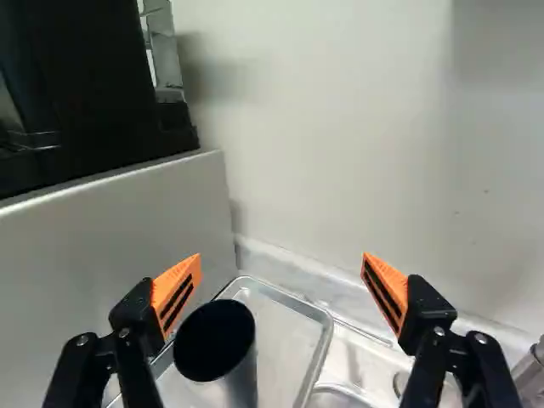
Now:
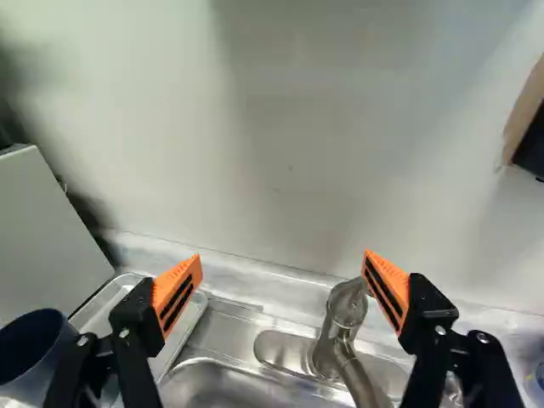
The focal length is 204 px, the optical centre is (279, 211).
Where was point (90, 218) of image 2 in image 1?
hidden
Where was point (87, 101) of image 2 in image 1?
[268, 117]
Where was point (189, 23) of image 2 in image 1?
[418, 49]
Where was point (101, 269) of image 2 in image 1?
[230, 269]
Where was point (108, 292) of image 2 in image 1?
[232, 291]
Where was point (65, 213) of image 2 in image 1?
[225, 213]
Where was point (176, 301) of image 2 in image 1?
on the gripper
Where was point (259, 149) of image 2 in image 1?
[452, 170]
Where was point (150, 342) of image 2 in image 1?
on the gripper
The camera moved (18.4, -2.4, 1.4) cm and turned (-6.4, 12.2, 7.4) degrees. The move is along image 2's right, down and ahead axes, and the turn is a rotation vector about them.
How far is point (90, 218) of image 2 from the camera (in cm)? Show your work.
Same point in image 1: hidden, so can't triangulate
Estimated depth: about 48.2 cm
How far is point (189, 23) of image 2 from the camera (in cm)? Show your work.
Same point in image 1: (418, 49)
Lens distortion: small
Without the rotation = (418, 49) rotated by (6.4, -12.2, -7.4) degrees = (350, 14)
Disparity in x = 350 - 189 = 161 px
Pixels from centre = 350 - 279 = 71 px
Depth = (focal length * move right - pixels from centre * move ahead) / disparity = (204 * 18.4 - 71 * 1.4) / 161 = (3753.6 - 99.4) / 161 = 3654.2 / 161 = 22.7 cm
